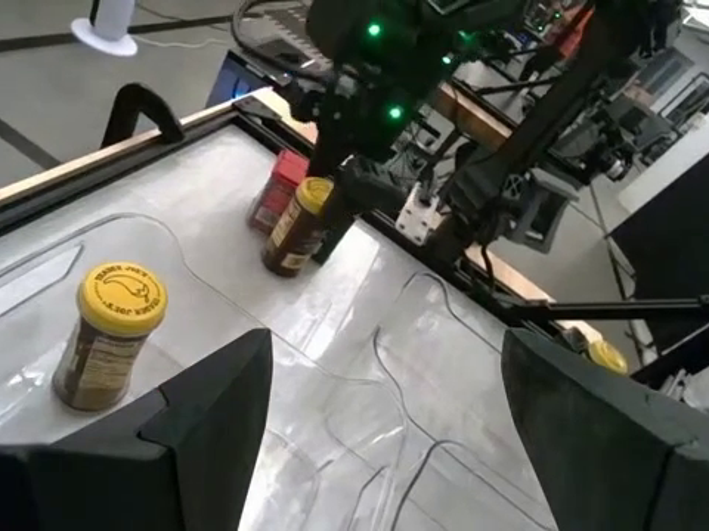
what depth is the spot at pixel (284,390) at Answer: 42.8cm
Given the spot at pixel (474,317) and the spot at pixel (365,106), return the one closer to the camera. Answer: the spot at pixel (365,106)
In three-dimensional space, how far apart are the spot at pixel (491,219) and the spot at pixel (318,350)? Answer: 32.2cm
